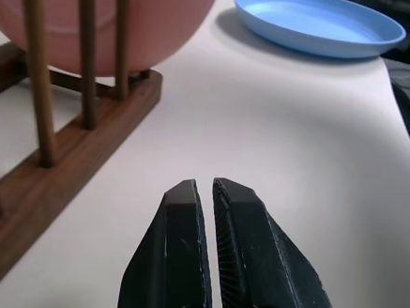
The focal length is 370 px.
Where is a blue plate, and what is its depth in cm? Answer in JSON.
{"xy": [313, 21], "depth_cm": 46.4}
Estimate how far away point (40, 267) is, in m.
0.157
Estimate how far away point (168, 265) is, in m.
0.065
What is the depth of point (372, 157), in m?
0.252
